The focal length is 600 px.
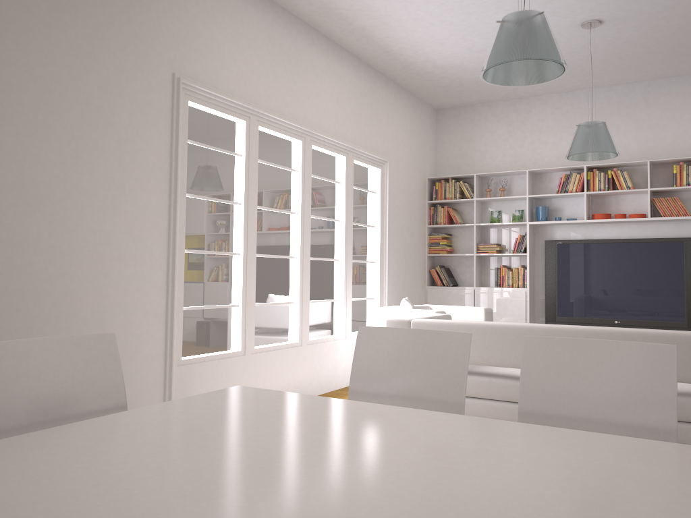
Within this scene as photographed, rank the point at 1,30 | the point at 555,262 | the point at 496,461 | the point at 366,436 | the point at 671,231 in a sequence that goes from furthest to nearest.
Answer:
the point at 555,262 → the point at 671,231 → the point at 1,30 → the point at 366,436 → the point at 496,461

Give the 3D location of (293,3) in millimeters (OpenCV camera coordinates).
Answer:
(-455, -2117, 5200)

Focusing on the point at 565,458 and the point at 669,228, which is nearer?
the point at 565,458

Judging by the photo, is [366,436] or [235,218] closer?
[366,436]

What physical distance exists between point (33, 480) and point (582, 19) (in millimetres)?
5695

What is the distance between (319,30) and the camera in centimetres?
576

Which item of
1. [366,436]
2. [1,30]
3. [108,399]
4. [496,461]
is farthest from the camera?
[1,30]

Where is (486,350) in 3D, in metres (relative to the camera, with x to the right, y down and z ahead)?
(0.87, 0.64, 3.67)

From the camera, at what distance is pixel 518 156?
25.7 ft

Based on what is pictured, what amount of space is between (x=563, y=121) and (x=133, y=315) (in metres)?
5.92

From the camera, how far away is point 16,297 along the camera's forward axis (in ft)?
10.4

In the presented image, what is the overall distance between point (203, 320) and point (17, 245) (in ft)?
5.06

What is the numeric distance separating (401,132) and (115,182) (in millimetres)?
4370

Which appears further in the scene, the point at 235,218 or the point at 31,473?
the point at 235,218

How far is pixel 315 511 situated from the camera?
1.03m

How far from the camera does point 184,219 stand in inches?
167

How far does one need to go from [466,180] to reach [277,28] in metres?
3.77

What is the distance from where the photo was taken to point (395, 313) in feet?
18.1

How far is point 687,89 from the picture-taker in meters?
6.89

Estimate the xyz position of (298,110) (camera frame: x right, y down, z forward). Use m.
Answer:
(-0.43, -1.25, 5.47)

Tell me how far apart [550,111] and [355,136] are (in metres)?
2.88

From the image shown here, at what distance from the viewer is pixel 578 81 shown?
7.15m

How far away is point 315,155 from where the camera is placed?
579cm
